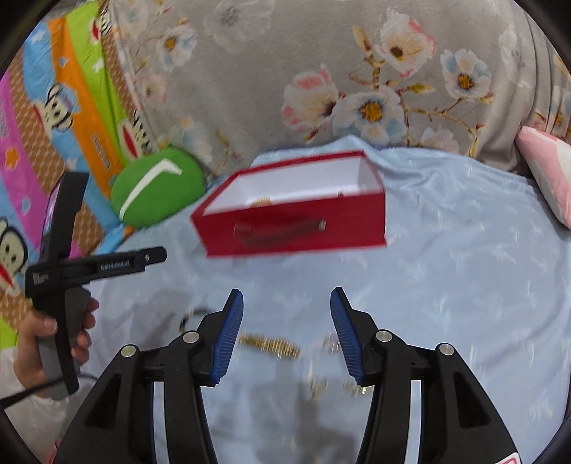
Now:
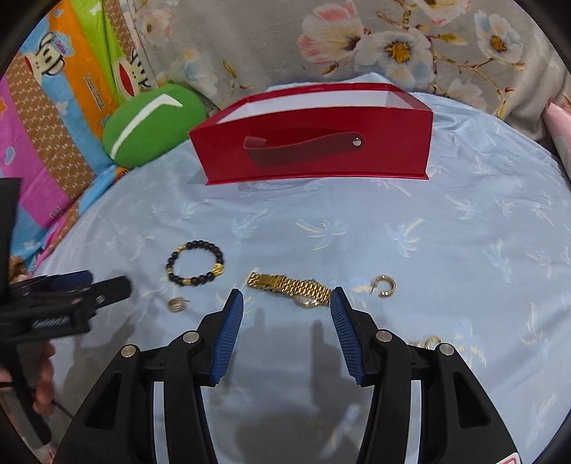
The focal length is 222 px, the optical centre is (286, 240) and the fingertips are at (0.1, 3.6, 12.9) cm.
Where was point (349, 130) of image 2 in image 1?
[316, 216]
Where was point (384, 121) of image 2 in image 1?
[344, 207]
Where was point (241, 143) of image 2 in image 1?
[232, 228]
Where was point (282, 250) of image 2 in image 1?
[265, 318]
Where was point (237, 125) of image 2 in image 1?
[228, 214]
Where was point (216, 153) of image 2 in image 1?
[213, 234]
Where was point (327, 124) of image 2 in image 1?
[298, 212]
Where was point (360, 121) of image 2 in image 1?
[324, 209]
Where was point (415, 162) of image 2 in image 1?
[373, 234]
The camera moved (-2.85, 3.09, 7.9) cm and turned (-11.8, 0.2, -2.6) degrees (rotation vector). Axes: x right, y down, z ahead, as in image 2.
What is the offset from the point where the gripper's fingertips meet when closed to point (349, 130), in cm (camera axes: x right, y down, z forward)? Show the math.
Match in image 1: (316, 216)
Lens distortion: too large to triangulate
Estimated depth: about 22.7 cm
Right of the camera: about 7.3 cm
Down from the camera: about -12.7 cm
Offset = (right, down, depth) - fingertips = (7.3, -12.7, 22.7) - (0.1, 3.6, 12.9) = (7.2, -16.3, 9.8) cm
Between the fingers? no
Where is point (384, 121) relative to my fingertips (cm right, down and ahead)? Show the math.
Match in image 1: (344, 207)
Lens distortion: too large to triangulate
Estimated depth: about 20.8 cm
Right of the camera: about 11.0 cm
Down from the camera: about -13.4 cm
Offset = (right, down, depth) - fingertips = (11.0, -13.4, 20.8) - (0.1, 3.6, 12.9) = (10.9, -17.0, 7.9) cm
Between the fingers? no
